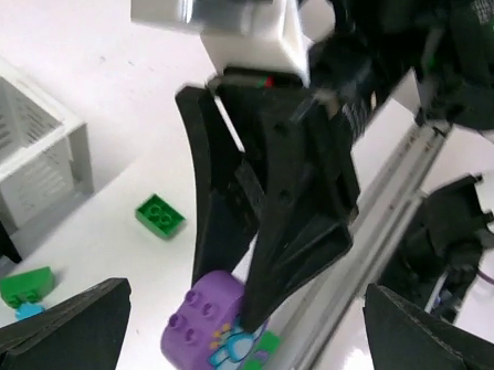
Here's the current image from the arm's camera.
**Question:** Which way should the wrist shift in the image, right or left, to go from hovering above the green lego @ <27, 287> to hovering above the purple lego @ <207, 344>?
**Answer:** Right

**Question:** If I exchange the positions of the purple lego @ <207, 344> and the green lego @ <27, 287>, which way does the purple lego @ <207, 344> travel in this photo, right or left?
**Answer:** Left

